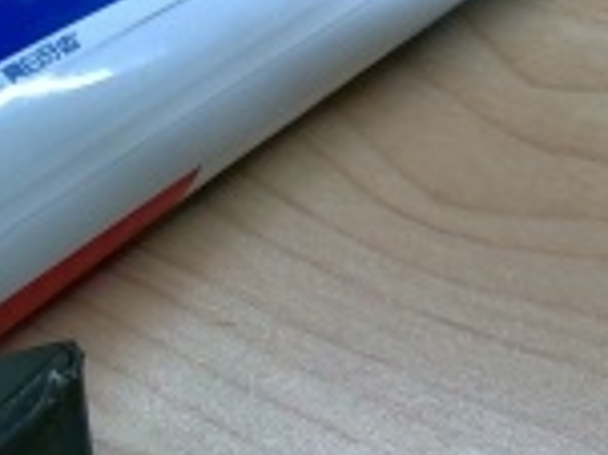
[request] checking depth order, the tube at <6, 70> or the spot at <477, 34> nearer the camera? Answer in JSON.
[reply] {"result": "tube at <6, 70>"}
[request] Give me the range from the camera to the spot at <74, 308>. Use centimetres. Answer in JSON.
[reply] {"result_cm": 11.8}
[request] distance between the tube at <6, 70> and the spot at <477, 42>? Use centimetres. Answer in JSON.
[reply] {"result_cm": 6.8}
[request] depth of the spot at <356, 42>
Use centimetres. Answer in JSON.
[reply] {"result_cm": 12.1}
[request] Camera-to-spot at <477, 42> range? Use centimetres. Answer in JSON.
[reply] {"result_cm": 13.5}
